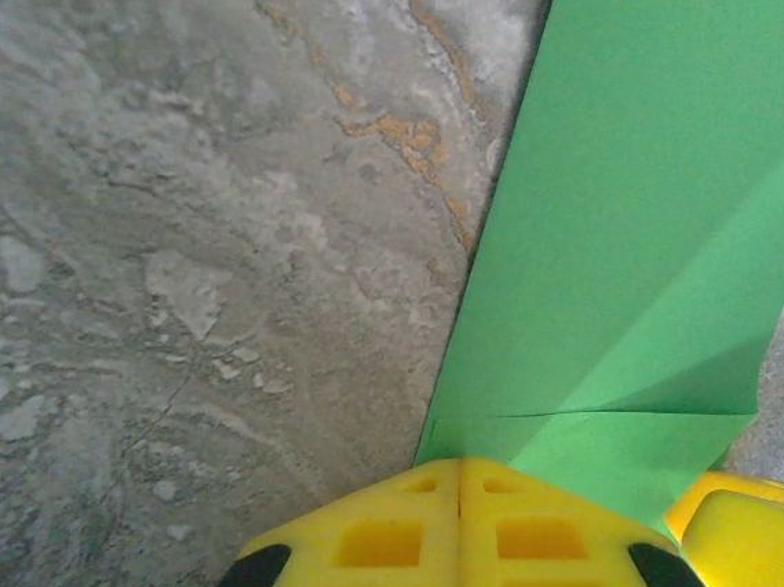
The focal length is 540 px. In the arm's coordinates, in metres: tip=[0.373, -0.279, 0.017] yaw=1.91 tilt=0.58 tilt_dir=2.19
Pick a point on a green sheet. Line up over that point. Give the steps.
Green sheet: at (699, 86)
Going straight down, the gripper lands at: (452, 486)
Error right in the image ≈ 0.050 m
Error up in the image ≈ 0.067 m
Image right, in the arm's axes = (cos(yaw), sin(yaw)) = (cos(1.91), sin(1.91)) = (-0.333, 0.943)
Image up, in the arm's axes = (-sin(yaw), cos(yaw)) = (-0.943, -0.333)
Move = error right · image right + error up · image up = 0.050 · (-0.333, 0.943) + 0.067 · (-0.943, -0.333) = (-0.080, 0.025) m
New position = tip + move = (0.373, -0.279) + (-0.080, 0.025) = (0.293, -0.254) m
Distance to move = √((-0.080)² + 0.025²) = 0.084 m
Lined up before moving (within 0.02 m)? 0.084 ≥ 0.02, so no
